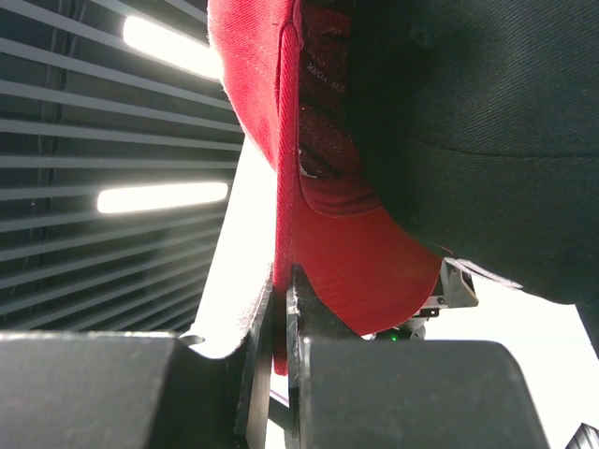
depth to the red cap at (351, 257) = 0.20 metres
